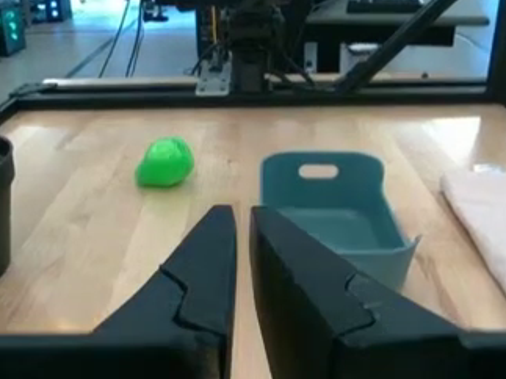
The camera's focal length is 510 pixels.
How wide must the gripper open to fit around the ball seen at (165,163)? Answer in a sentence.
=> The width across the ball seen at (165,163) works out to 54 millimetres.
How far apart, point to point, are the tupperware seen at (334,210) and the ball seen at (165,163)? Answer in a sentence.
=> Going straight from the tupperware seen at (334,210) to the ball seen at (165,163) covers 169 millimetres.
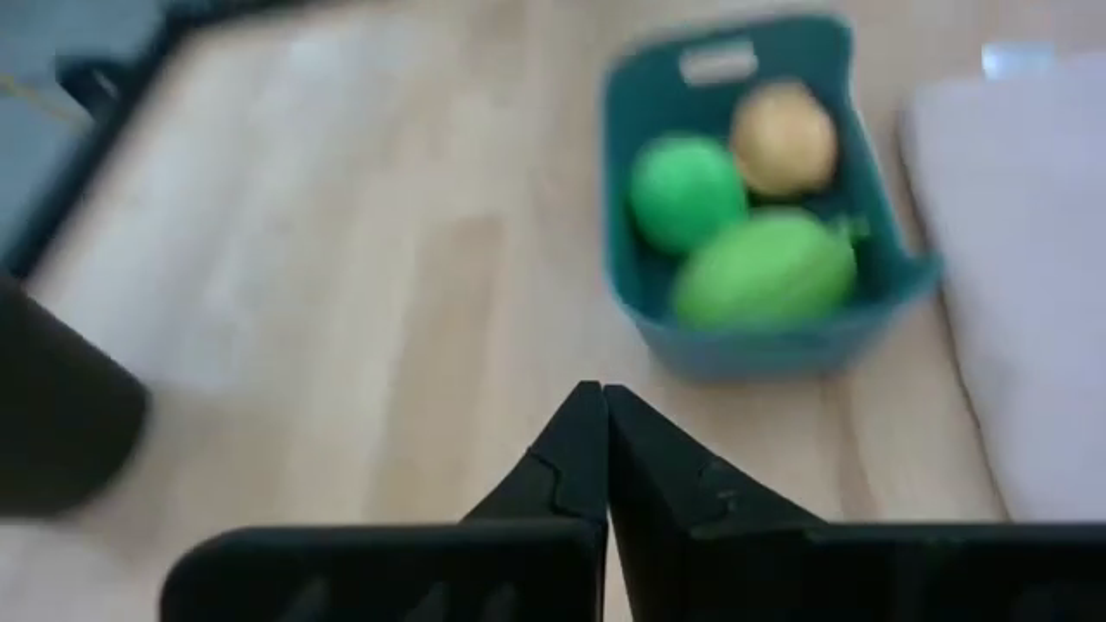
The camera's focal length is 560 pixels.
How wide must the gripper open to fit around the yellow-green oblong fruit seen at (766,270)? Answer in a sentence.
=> The width across the yellow-green oblong fruit seen at (766,270) works out to 59 millimetres.
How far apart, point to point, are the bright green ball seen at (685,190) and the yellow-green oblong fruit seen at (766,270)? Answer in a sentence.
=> Going straight from the bright green ball seen at (685,190) to the yellow-green oblong fruit seen at (766,270) covers 42 millimetres.
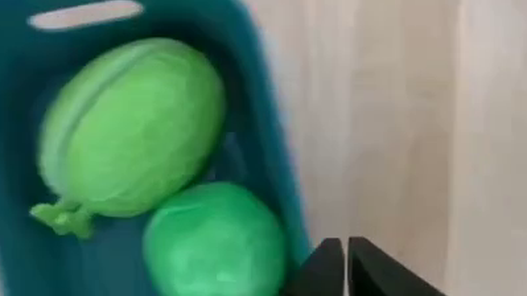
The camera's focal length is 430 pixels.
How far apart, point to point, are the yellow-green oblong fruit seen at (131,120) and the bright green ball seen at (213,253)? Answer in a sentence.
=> Going straight from the yellow-green oblong fruit seen at (131,120) to the bright green ball seen at (213,253) covers 50 millimetres.
